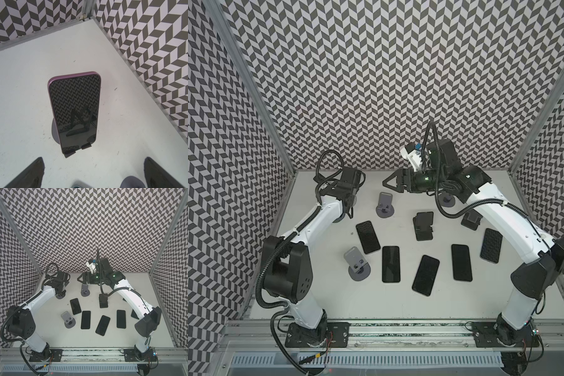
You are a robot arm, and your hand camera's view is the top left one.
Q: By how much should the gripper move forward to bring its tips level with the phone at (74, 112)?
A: 7.4 cm
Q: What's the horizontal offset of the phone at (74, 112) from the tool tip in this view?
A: 2.4 cm left
